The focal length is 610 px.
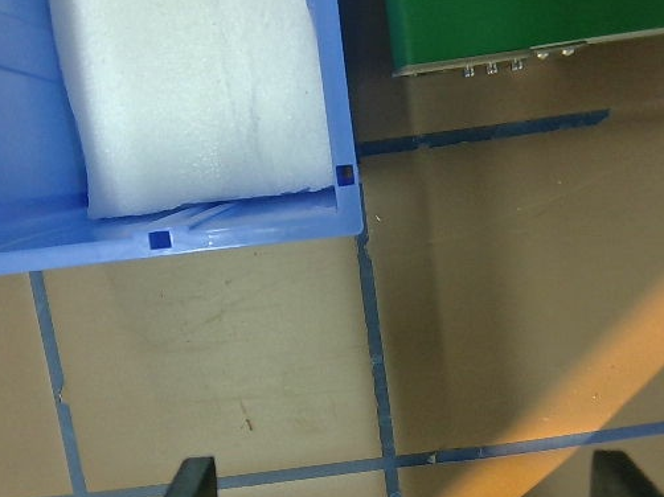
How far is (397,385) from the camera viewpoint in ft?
1.48

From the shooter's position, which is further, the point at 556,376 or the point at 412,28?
the point at 556,376

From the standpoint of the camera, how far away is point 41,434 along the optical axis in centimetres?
46.3

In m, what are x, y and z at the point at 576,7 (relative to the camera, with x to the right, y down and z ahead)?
(0.140, -0.138, 0.347)

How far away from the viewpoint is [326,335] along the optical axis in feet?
1.47

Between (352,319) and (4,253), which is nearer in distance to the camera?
(4,253)

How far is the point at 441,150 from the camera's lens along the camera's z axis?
42.5 centimetres

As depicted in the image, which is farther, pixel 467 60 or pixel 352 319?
pixel 352 319

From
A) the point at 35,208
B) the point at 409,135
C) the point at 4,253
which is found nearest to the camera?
the point at 4,253

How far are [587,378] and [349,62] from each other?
0.939 ft

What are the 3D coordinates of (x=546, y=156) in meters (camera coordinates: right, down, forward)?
(0.150, -0.064, 0.424)

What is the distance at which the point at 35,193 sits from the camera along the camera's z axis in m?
0.35

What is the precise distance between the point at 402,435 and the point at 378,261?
0.13 m

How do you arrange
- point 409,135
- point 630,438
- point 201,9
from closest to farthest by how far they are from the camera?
point 201,9 < point 409,135 < point 630,438

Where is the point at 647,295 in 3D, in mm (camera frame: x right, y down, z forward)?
(229, 34, 438)

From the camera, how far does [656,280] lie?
1.431 feet

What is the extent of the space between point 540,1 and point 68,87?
0.29m

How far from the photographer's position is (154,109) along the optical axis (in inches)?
15.58

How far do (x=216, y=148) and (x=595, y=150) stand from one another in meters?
0.26

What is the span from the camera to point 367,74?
41.8 centimetres

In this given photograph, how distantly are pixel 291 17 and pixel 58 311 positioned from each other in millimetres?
264

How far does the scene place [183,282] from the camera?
0.44 metres
